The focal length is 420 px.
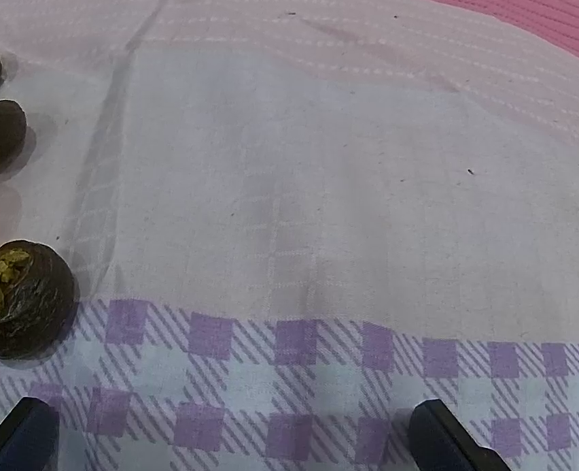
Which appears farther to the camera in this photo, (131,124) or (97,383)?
(131,124)

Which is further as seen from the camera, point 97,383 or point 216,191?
point 216,191

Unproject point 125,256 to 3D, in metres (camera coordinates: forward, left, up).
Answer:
(0.124, 0.051, -0.006)

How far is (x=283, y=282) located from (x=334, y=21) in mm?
161

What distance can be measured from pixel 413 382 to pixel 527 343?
5.0 cm

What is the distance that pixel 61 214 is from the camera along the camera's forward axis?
0.131m

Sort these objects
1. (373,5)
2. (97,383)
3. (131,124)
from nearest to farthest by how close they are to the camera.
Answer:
(97,383)
(131,124)
(373,5)

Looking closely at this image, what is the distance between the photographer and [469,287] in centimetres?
13.7

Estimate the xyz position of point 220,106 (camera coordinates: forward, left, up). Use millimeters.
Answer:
(164, 27, 53)

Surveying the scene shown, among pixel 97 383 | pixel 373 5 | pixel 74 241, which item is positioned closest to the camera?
pixel 97 383

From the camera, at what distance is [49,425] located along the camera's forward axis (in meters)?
0.090

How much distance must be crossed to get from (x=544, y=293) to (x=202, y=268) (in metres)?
0.128

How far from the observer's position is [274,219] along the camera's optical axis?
0.139 meters

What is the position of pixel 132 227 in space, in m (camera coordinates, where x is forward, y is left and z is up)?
(0.130, 0.051, 0.003)

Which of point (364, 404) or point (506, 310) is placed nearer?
point (364, 404)

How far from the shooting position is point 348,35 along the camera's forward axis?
0.206 metres

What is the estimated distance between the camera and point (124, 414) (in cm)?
9.9

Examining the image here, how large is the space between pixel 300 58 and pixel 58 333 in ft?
0.518

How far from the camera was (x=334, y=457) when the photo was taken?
0.338 ft

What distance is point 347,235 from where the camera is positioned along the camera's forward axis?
13.9 centimetres

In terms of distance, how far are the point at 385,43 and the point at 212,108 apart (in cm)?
10.9

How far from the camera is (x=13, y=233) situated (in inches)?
4.93

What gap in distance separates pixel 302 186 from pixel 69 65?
13.3cm
